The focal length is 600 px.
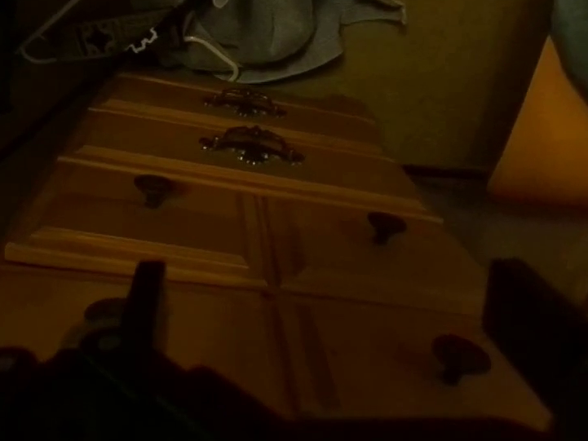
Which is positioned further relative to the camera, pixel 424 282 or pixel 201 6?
pixel 201 6

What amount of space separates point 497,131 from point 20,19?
73.8cm

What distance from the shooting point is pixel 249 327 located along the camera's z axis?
1.141 feet

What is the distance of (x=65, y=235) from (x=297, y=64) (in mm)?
523

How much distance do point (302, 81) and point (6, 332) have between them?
2.257 feet

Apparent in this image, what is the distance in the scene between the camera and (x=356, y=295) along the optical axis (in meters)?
0.41

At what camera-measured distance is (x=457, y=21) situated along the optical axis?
0.90m

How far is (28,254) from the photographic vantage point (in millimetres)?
360

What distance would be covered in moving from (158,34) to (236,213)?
0.35 metres

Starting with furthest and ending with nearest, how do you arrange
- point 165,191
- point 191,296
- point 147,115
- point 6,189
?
point 6,189 > point 147,115 > point 165,191 > point 191,296

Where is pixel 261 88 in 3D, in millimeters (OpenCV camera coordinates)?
(-49, -192, 866)

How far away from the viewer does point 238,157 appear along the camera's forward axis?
22.70 inches

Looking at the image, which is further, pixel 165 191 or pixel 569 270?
pixel 569 270

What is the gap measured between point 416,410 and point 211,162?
12.09 inches

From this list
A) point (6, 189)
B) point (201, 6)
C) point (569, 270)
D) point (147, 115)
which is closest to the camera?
point (147, 115)

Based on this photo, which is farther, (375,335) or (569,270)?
(569,270)

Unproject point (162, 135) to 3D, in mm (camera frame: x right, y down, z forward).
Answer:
(-131, -85, 584)

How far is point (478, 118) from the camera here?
3.207 feet

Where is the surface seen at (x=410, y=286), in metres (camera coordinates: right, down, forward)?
(0.081, 0.047, 0.440)

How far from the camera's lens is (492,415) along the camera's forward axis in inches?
13.16

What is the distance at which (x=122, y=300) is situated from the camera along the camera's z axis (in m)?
0.31

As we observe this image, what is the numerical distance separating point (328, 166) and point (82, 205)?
0.27m

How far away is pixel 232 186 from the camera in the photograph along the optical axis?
1.710 feet
